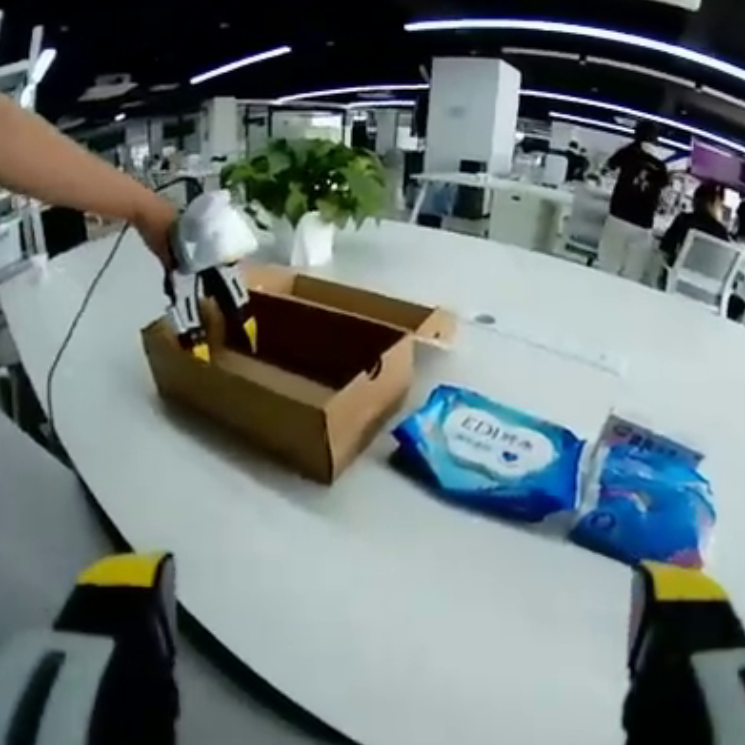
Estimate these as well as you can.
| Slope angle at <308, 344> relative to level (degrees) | 82 degrees |
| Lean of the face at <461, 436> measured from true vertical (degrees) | 86 degrees |
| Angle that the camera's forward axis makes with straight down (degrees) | 57 degrees |
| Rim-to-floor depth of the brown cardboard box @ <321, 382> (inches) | 3.4 inches |
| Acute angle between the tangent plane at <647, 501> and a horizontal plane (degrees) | 36 degrees |
